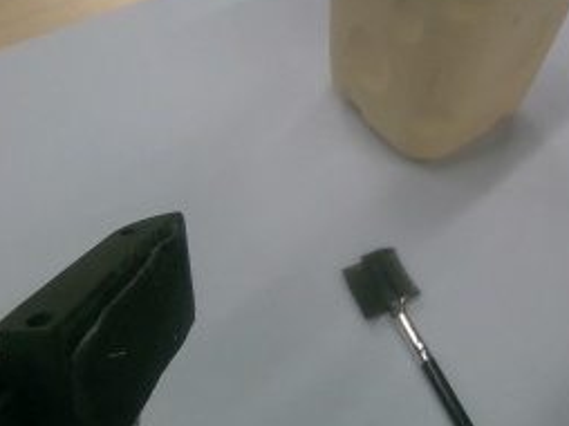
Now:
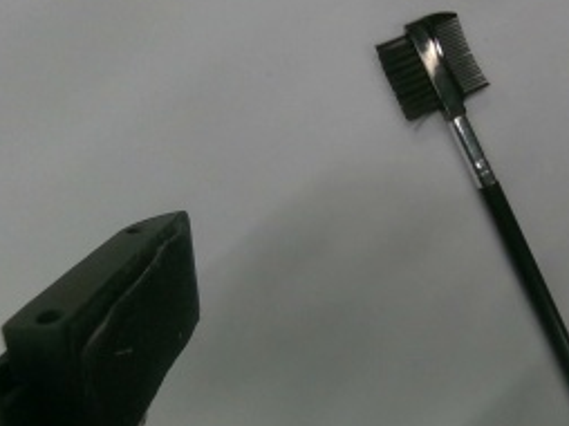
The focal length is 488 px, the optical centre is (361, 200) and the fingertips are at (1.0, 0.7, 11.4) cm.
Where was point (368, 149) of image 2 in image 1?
[337, 340]
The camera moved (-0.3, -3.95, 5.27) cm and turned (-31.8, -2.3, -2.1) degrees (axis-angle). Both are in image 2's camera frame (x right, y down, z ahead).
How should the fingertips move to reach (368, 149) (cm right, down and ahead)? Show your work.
In image 1: (337, 340)
Lens distortion: small
Corrected for the turn = (337, 340) rotated by (31.8, 2.3, 2.1) degrees = (357, 61)
Shift in y = 61 - 149 = -88 px
Pixels from centre = 61 - 200 = -139 px
Depth = (focal length * move down - pixels from centre * move ahead) / shift = (488 * (-3.95) - (-139) * 5.27) / (-88) = (-1927.6 - (-732.53)) / (-88) = -1195.07 / (-88) = 13.6 cm
Right of the camera = (x - centre x) * depth / focal length = (368 - 361) * 13.6 / 488 = 0.2 cm
Down from the camera = (y - centre y) * depth / focal length = (149 - 200) * 13.6 / 488 = -1.4 cm
Offset = (right, down, depth) - fingertips = (0.2, -1.4, 13.6) - (1.0, 0.7, 11.4) = (-0.8, -2.1, 2.2) cm
If I closed now, would that point be between the fingertips? no
